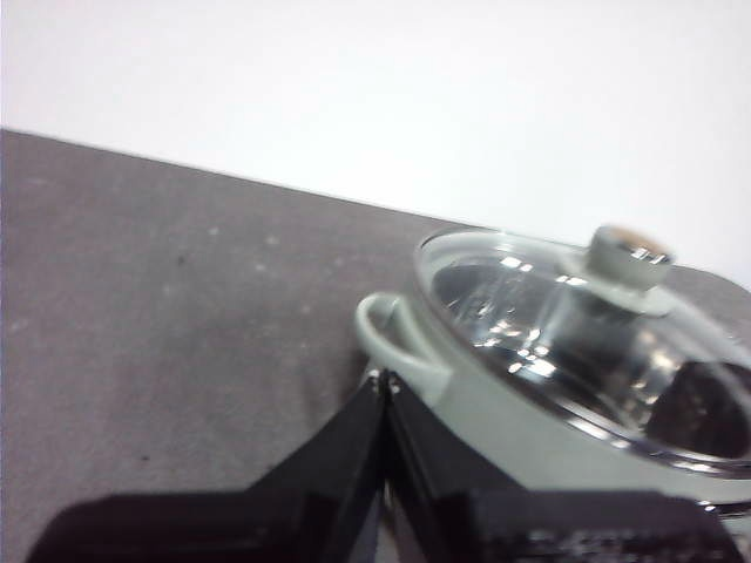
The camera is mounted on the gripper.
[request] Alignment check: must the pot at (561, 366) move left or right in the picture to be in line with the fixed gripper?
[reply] left
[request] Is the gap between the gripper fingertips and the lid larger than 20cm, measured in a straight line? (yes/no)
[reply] yes
